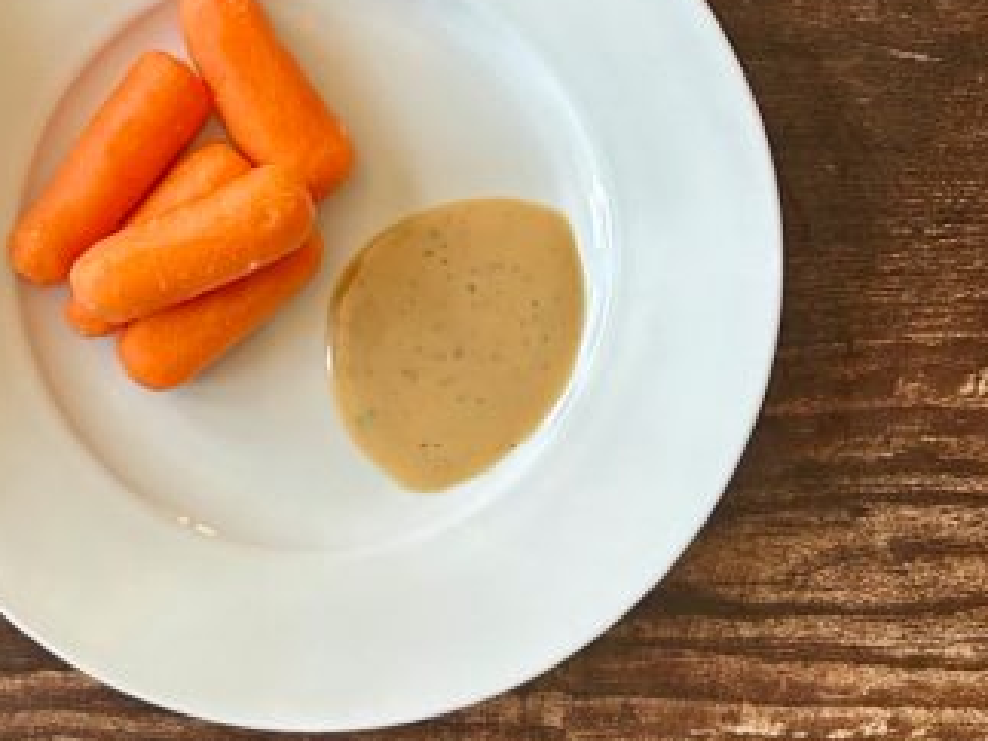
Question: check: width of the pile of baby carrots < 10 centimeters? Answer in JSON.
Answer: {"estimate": true}

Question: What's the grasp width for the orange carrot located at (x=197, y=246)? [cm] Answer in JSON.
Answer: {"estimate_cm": 1.8}

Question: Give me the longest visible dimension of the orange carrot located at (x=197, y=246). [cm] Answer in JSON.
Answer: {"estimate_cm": 5.1}

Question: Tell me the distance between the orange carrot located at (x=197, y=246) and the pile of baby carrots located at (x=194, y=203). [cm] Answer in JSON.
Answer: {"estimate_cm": 1.2}

